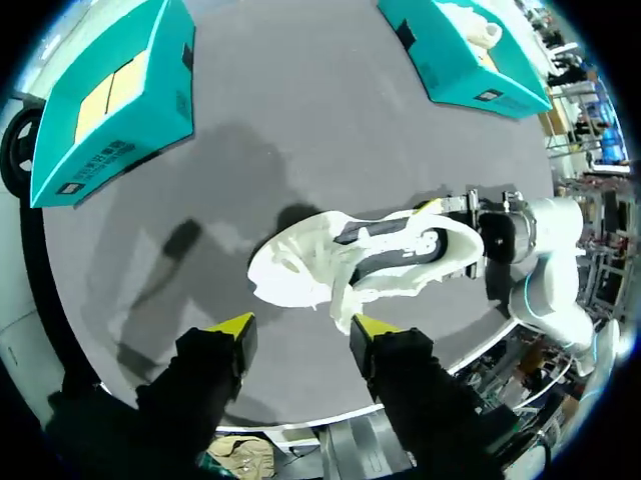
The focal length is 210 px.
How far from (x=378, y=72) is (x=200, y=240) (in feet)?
1.282

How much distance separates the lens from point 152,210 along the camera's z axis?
262mm

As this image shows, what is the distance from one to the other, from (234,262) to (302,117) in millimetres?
229

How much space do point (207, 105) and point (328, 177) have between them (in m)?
0.220

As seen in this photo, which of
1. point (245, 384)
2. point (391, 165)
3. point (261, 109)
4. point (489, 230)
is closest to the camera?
point (489, 230)

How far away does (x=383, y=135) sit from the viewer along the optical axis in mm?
279

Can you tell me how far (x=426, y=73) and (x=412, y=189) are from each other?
226mm

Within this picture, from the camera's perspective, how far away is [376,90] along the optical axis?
266 millimetres

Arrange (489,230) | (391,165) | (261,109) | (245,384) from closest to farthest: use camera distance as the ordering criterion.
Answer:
(489,230) → (261,109) → (391,165) → (245,384)

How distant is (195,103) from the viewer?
0.799 feet

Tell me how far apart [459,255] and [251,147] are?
12.30 inches

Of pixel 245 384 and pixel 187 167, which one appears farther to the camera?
pixel 245 384

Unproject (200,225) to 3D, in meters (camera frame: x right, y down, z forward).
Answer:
(-0.162, -0.020, 0.275)

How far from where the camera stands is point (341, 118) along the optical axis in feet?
0.888

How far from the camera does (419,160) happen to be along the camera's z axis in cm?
29.0

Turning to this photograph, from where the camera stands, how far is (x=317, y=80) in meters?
0.257

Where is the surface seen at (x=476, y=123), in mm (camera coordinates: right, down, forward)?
(334, -239, 289)

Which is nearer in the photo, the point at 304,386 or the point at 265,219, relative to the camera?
the point at 265,219

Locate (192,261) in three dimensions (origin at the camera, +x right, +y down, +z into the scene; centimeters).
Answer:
(-18.1, 3.3, 28.1)

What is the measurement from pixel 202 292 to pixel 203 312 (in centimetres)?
3.6

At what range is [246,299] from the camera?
0.298 m

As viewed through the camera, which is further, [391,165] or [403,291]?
[391,165]

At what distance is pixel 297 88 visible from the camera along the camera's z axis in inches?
10.12
